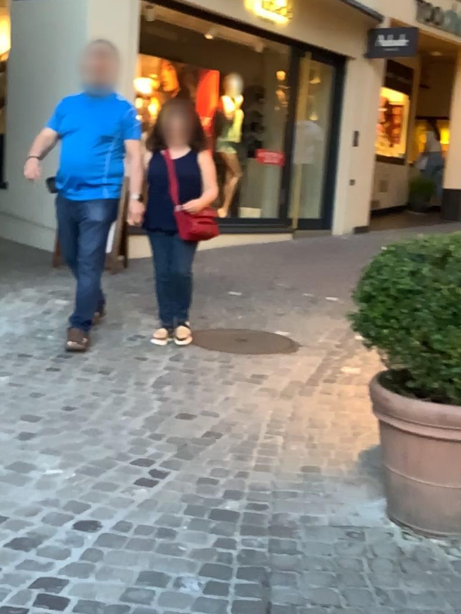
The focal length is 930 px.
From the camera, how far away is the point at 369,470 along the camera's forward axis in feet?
12.2

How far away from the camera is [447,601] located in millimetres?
2674

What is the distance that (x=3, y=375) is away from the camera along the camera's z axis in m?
4.78

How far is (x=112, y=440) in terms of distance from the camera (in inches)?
154

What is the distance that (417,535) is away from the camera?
3.10 meters

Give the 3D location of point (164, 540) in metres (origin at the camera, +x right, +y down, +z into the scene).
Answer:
(-0.21, 0.74, 2.98)

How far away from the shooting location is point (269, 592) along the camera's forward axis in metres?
2.67

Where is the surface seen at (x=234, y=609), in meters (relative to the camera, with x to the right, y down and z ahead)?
(0.01, 0.83, 2.56)

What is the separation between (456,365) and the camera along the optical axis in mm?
2839

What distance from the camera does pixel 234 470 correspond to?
143 inches

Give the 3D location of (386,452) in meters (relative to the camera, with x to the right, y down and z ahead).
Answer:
(0.51, 0.48, 3.04)

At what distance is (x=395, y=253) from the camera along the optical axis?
3.15 metres
